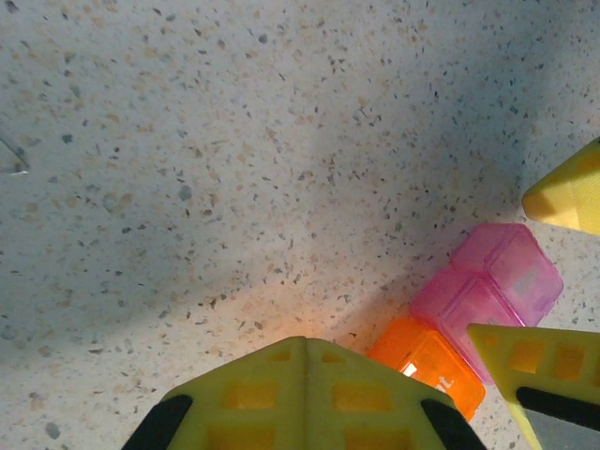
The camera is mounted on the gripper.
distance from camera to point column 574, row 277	18.7 cm.
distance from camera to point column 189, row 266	12.6 cm.
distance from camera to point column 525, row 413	9.9 cm.
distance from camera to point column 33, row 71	11.0 cm.
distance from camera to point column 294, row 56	13.6 cm.
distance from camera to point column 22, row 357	11.1 cm.
